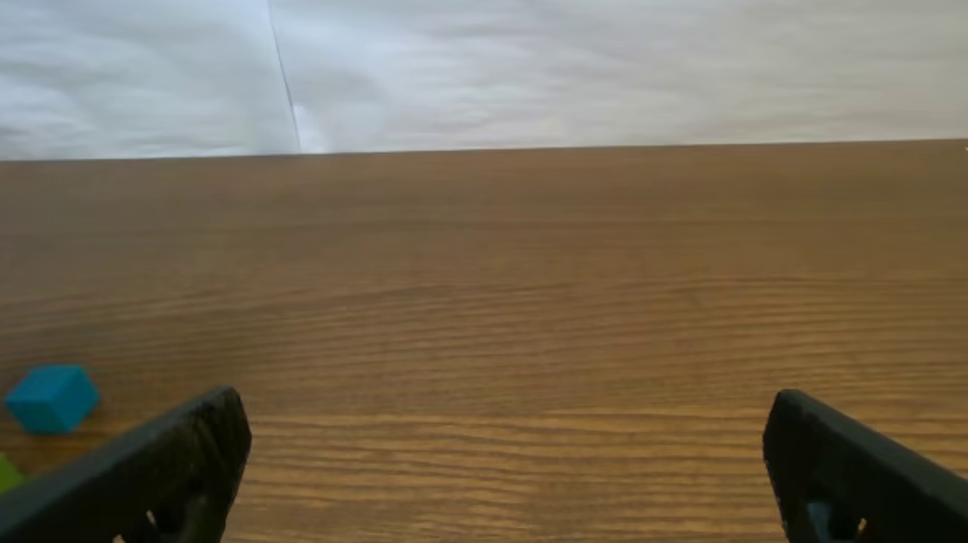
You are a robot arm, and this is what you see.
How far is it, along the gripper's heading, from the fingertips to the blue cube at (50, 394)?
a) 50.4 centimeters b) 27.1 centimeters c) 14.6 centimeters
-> c) 14.6 centimeters
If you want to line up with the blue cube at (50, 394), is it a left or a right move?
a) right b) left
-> b) left
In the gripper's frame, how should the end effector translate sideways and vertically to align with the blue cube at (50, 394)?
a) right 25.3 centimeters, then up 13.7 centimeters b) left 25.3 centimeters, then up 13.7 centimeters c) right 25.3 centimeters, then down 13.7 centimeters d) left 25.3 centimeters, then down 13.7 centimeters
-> d) left 25.3 centimeters, then down 13.7 centimeters
